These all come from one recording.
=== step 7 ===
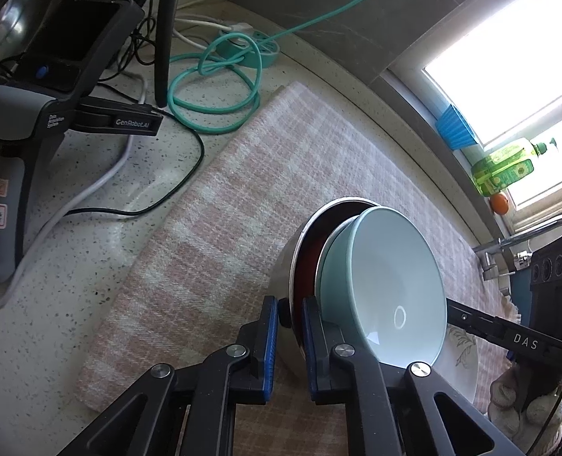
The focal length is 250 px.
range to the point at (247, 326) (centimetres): 9.7
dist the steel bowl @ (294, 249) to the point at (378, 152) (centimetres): 30.6
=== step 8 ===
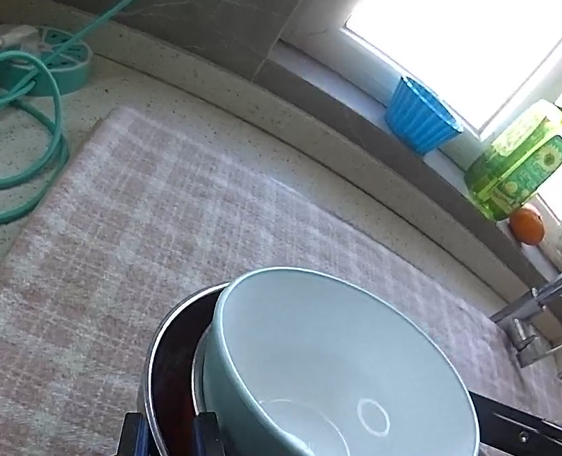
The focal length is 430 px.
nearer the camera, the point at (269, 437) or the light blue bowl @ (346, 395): point at (269, 437)
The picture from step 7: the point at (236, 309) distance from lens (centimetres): 17.3
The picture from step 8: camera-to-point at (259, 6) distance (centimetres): 44.8
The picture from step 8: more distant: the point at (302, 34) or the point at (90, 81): point at (302, 34)
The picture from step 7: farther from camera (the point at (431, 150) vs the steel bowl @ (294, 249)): point at (431, 150)
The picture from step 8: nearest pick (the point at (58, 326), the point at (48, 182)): point at (58, 326)
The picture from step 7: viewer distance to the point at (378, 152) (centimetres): 35.9
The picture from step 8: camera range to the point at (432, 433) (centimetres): 14.3
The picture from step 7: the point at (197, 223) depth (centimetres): 18.0
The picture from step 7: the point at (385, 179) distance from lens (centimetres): 33.1
